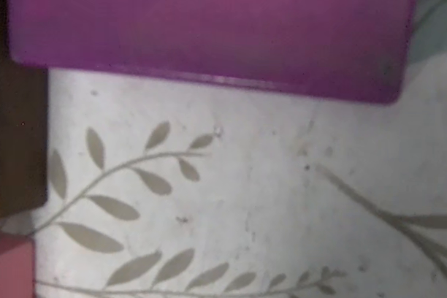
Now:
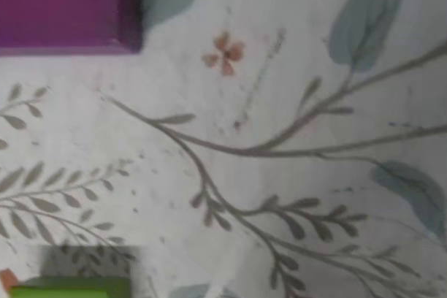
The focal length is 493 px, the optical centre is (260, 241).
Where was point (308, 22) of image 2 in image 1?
out of view
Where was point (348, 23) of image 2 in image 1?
out of view
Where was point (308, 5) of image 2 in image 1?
out of view
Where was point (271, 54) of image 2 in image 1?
out of view
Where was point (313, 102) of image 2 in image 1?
out of view
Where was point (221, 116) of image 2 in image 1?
out of view
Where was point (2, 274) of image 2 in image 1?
out of view
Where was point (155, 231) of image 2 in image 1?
out of view
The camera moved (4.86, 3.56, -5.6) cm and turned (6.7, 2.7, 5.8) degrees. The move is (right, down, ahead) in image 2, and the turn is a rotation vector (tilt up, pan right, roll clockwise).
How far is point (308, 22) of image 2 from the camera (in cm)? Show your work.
Match in image 1: out of view, so can't triangulate
Depth by eye ~ 12.9 cm
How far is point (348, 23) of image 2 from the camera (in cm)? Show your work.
Match in image 1: out of view, so can't triangulate
Depth by eye ~ 12.7 cm
